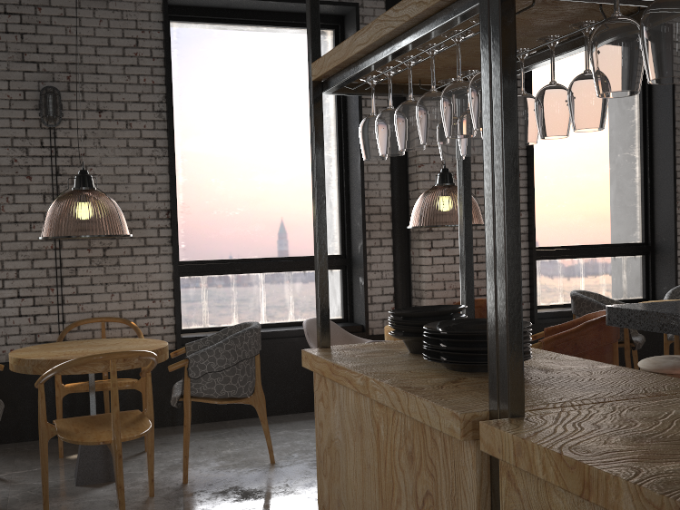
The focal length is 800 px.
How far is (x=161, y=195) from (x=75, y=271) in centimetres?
86

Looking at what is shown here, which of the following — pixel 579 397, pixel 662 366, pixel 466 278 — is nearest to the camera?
pixel 579 397

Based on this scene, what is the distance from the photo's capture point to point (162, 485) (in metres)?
4.70

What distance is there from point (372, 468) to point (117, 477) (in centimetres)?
203

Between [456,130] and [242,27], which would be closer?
[456,130]

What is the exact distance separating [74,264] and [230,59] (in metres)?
2.12

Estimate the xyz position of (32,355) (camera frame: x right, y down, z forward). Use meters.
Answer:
(-1.78, 0.58, 4.60)

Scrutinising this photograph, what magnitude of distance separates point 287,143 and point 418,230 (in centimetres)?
133

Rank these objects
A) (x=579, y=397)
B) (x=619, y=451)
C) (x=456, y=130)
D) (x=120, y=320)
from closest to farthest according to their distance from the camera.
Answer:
(x=619, y=451) < (x=579, y=397) < (x=456, y=130) < (x=120, y=320)

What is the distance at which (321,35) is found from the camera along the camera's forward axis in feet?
22.8

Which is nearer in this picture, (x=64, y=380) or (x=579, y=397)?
(x=579, y=397)

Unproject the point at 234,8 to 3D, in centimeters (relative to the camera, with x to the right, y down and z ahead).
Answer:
(-86, -200, 656)

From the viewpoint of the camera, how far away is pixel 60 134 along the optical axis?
19.4 ft

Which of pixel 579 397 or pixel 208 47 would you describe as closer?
pixel 579 397

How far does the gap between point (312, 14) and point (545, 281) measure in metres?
5.45

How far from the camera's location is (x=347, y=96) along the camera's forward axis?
6904mm

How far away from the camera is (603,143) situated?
7.94 meters

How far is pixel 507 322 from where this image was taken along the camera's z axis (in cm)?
167

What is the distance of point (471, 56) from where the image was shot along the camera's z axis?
252 centimetres

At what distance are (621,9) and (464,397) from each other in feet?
3.43

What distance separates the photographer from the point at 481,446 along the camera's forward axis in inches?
64.9

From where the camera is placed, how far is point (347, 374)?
2.38 m

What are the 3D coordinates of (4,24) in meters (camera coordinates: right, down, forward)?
(-2.43, -1.68, 5.80)
